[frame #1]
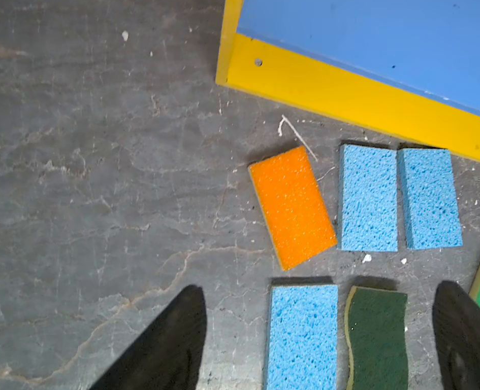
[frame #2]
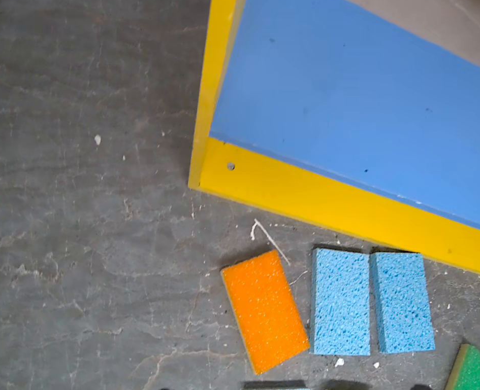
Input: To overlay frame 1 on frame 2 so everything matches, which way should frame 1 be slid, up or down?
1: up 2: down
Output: 2
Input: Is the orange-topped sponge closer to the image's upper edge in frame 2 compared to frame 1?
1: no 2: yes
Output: 1
